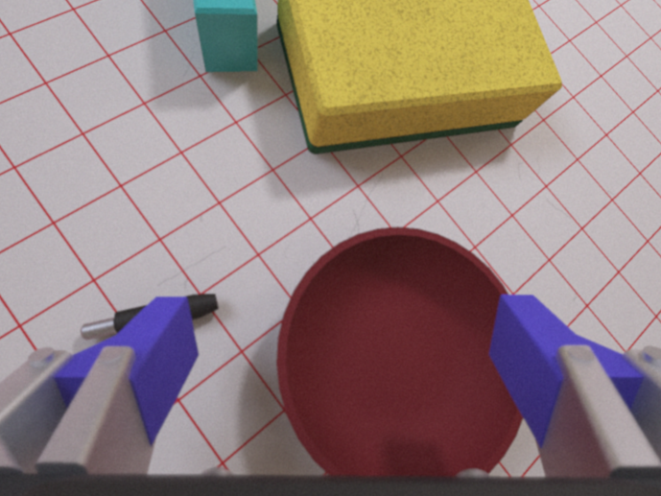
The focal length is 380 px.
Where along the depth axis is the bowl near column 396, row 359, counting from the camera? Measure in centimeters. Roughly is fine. It's roughly 14 centimeters from the lens.
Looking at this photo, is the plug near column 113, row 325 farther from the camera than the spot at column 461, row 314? No
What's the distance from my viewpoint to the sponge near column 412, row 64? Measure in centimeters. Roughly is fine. 14 centimeters or so.
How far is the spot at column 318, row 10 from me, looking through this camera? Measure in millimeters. Close to 143 millimeters.
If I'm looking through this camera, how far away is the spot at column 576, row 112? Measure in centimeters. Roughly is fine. The spot at column 576, row 112 sits about 20 centimeters away.
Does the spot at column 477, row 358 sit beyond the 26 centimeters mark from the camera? No
